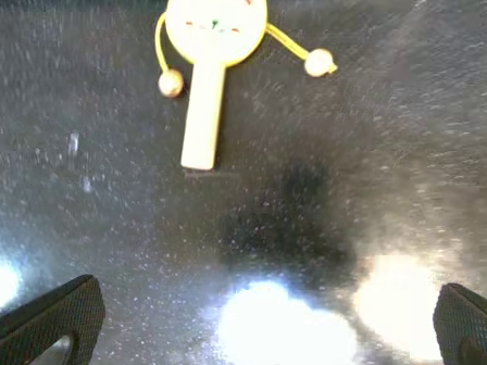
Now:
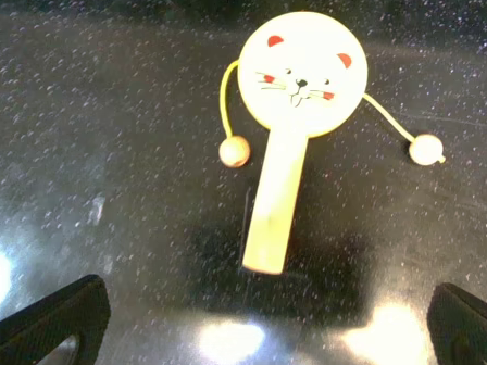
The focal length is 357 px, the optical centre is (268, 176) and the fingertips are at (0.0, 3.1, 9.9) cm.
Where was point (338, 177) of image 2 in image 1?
[255, 94]
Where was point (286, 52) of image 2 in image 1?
[201, 1]
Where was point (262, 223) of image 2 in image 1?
[192, 130]
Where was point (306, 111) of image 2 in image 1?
[220, 43]
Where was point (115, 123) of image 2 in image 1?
[81, 75]
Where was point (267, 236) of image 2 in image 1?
[199, 140]
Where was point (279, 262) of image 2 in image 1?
[209, 160]
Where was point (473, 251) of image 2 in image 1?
[368, 140]
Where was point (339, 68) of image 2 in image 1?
[244, 7]
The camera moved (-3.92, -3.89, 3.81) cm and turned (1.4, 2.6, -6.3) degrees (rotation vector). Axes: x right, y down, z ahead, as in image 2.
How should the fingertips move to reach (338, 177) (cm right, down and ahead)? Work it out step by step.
In image 1: (255, 94)
Lens distortion: small
Corrected for the turn = (255, 94) rotated by (-1.4, -2.6, 6.3) degrees = (247, 101)
Disparity in x = 247 − 338 = -91 px
Pixels from centre = 247 − 268 = -21 px
Depth = (focal length × move right − pixels from centre × move ahead) ÷ disparity = (357 × (-3.92) − (-21) × 3.81) ÷ (-91) = (-1399.44 − (-80.01)) ÷ (-91) = -1319.43 ÷ (-91) = 14.5 cm
Right of the camera = (x − centre x) × depth ÷ focal length = (338 − 268) × 14.5 ÷ 357 = 2.8 cm
Down from the camera = (y − centre y) × depth ÷ focal length = (177 − 176) × 14.5 ÷ 357 = 0.0 cm
From the fingertips = (right, down, depth) − fingertips = (2.8, 0.0, 14.5) − (0.0, 3.1, 9.9) = (2.8, -3.1, 4.6) cm
Between the fingers? no
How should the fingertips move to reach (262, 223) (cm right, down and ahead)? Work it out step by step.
In image 1: (192, 130)
Lens distortion: small
Corrected for the turn = (192, 130) rotated by (-1.4, -2.6, 6.3) degrees = (180, 129)
Disparity in y = 129 − 223 = -94 px
Pixels from centre = 129 − 176 = -47 px
Depth = (focal length × move down − pixels from centre × move ahead) ÷ disparity = (357 × (-3.89) − (-47) × 3.81) ÷ (-94) = (-1388.73 − (-179.07)) ÷ (-94) = -1209.66 ÷ (-94) = 12.9 cm
Right of the camera = (x − centre x) × depth ÷ focal length = (262 − 268) × 12.9 ÷ 357 = -0.2 cm
Down from the camera = (y − centre y) × depth ÷ focal length = (223 − 176) × 12.9 ÷ 357 = 1.7 cm
From the fingertips = (right, down, depth) − fingertips = (-0.2, 1.7, 12.9) − (0.0, 3.1, 9.9) = (-0.2, -1.4, 3.0) cm
Between the fingers? no
